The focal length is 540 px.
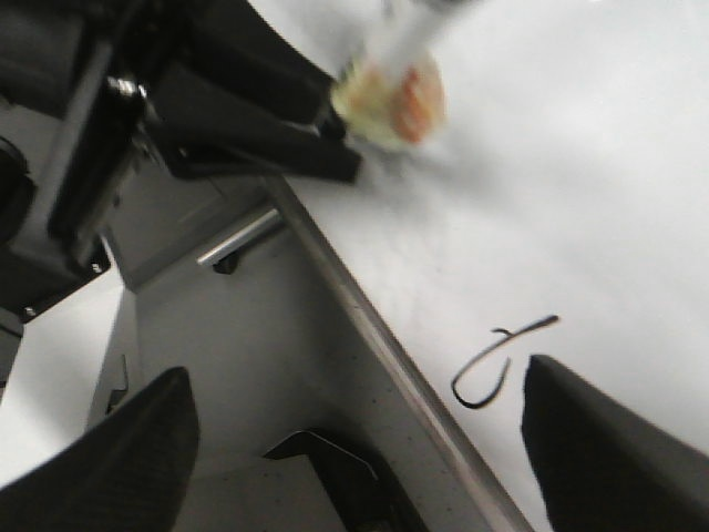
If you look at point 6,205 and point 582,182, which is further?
point 6,205

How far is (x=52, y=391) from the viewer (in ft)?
1.678

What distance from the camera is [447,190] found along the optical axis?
253mm

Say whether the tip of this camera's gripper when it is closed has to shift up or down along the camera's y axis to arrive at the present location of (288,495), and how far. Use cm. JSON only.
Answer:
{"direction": "down", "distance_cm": 34.1}

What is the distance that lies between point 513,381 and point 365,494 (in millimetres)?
897

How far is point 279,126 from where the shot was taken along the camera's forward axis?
0.661 feet

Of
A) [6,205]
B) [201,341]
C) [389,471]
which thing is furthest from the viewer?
[201,341]

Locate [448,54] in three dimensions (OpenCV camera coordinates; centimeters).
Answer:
(4.0, -8.9, 24.3)

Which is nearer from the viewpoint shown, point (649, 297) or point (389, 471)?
point (649, 297)

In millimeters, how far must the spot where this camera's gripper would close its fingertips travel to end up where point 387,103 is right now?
112

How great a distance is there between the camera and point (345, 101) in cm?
19.6

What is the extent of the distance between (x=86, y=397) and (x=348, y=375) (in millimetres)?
822

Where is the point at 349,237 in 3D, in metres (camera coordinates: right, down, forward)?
(-0.006, -0.010, 0.320)

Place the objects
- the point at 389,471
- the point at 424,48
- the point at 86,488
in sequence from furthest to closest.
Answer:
the point at 389,471 → the point at 424,48 → the point at 86,488

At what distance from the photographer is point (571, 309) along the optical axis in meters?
0.210

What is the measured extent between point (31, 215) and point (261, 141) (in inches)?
3.06

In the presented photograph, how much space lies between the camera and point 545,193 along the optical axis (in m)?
0.212

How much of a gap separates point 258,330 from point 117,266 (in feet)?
3.016

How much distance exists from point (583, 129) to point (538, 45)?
0.123 feet

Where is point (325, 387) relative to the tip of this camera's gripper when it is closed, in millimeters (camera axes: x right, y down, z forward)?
(-82, 285, 1178)

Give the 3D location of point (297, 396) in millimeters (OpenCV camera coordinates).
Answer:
(-149, 342, 1312)

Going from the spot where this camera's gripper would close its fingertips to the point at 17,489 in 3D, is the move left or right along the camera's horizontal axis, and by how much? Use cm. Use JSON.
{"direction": "left", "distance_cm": 4.4}

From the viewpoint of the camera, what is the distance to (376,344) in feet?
0.995

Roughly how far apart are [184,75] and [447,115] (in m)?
0.118

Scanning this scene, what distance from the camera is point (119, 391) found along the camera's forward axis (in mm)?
550

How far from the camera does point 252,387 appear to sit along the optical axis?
4.466 feet

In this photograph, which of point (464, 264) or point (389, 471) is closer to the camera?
point (464, 264)
